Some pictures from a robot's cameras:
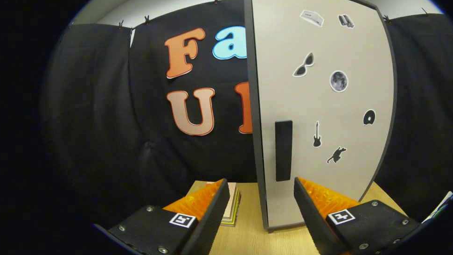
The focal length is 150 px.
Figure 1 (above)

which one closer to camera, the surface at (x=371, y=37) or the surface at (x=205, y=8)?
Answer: the surface at (x=371, y=37)
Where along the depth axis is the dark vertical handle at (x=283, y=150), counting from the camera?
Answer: around 0.260 meters
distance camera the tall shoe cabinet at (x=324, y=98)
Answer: around 0.235 meters
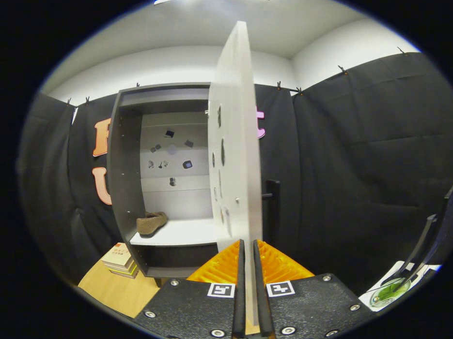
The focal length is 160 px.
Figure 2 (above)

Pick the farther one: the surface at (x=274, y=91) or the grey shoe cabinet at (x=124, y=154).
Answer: the surface at (x=274, y=91)
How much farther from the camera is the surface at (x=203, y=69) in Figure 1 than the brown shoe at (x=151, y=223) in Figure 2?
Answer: 0.229 meters
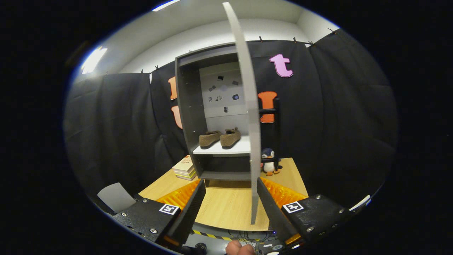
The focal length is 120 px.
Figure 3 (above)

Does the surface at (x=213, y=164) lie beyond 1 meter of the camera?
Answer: no
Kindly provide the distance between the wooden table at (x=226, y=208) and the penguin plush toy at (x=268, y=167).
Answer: around 0.396 meters
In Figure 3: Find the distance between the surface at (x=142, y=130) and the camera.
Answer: around 1.004 meters
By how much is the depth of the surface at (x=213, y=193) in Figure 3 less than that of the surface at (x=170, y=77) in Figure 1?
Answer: 0.199 meters
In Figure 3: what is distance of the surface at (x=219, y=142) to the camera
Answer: around 0.694 meters
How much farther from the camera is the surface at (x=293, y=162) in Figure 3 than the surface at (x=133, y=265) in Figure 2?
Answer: 0.211 meters
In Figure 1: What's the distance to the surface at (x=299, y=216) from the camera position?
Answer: around 0.372 meters
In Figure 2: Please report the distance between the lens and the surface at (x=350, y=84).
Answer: around 0.589 meters
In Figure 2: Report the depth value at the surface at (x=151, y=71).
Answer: around 1.146 meters
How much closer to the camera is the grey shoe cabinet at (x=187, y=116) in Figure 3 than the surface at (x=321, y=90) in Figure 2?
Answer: 0.233 meters
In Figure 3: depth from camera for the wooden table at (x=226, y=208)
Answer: around 0.463 meters
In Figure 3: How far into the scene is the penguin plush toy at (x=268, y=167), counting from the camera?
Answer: around 0.689 meters
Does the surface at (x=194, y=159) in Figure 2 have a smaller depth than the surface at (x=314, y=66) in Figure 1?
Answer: no
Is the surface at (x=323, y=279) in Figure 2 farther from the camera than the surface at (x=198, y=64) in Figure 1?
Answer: no
